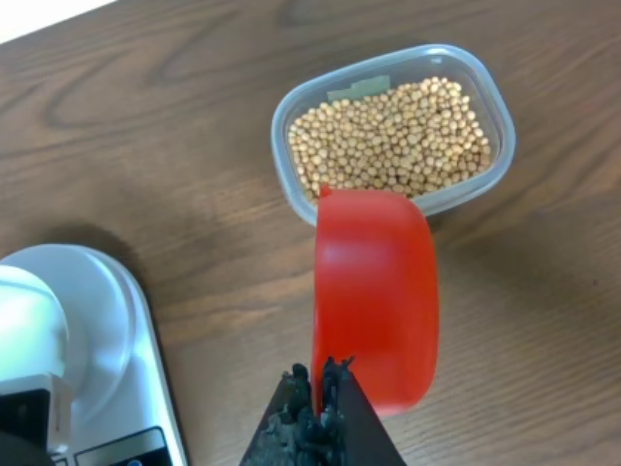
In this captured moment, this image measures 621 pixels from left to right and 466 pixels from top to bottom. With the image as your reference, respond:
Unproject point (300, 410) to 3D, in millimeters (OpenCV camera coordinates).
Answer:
(-2, 31, 83)

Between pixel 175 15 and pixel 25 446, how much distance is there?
41.6 cm

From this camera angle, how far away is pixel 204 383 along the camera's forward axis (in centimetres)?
36.4

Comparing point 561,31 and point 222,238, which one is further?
point 561,31

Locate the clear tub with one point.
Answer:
(504,142)

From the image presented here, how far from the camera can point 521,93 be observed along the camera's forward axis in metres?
0.416

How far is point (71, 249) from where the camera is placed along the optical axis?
0.366 metres

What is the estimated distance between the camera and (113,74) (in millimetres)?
458

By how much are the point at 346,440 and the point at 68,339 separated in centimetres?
28.4

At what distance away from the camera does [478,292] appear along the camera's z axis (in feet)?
1.205

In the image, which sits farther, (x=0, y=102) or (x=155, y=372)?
(x=0, y=102)

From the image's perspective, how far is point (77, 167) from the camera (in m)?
0.431

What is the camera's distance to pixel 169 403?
346 mm

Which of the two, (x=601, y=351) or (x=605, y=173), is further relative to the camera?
(x=605, y=173)

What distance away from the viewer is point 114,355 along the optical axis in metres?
0.340

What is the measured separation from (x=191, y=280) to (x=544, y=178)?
29.9 centimetres

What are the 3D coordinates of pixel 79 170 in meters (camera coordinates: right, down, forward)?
(-0.209, -0.056, 0.430)

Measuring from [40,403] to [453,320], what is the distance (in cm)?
27.6
